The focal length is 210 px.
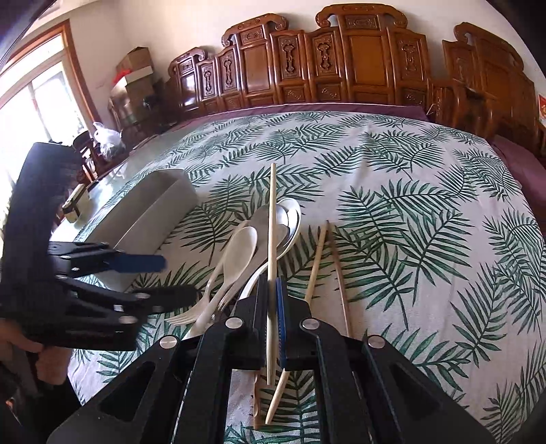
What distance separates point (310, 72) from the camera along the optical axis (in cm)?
94.5

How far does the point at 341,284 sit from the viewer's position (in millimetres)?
169

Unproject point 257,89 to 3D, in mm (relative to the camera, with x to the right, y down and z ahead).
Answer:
(-95, -933, 1163)

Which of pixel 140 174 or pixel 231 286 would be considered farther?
pixel 140 174

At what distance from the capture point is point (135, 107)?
1.390 m

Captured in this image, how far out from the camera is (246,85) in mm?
1180

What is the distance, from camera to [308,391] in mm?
118

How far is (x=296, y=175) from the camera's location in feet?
1.008

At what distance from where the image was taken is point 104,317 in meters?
0.075

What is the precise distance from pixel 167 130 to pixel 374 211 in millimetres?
1806

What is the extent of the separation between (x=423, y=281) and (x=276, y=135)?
41.4cm

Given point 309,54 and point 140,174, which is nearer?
point 140,174

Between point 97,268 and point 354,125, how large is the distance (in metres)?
0.517

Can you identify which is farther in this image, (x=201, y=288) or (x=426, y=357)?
(x=201, y=288)

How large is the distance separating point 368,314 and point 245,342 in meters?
0.121

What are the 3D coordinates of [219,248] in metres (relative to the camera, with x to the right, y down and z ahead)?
(-0.061, 0.020, 0.238)

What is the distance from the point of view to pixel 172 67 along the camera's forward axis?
51.78 inches

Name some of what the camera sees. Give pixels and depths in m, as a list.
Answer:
- leaf-print tablecloth [410,191]: 0.231 m
- dark thin stick [340,273]: 0.176 m
- pale chopstick [272,219]: 0.161 m
